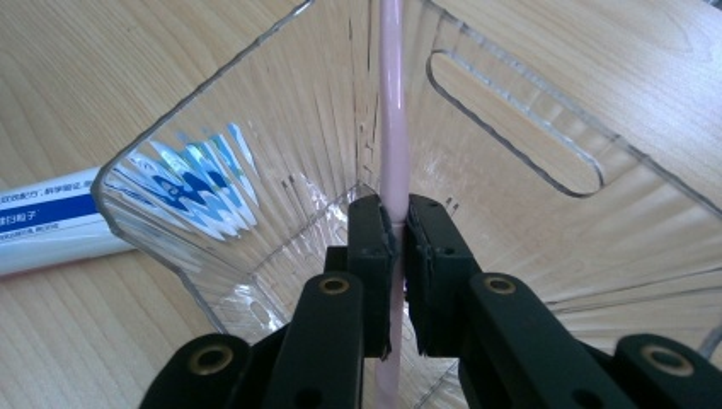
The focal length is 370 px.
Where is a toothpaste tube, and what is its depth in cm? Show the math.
Pixel: (53, 227)
Opposite edges: (48, 181), (66, 261)
Size in the image = √((66 - 48)² + (261 - 181)²) = 82 px
Actual size ≈ 3.8 cm
Depth = focal length × actual size / size in the image = 370 × 3.8 / 82 = 17.1 cm
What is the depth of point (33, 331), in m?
0.173
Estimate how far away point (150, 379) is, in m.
0.165
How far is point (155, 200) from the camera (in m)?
0.097
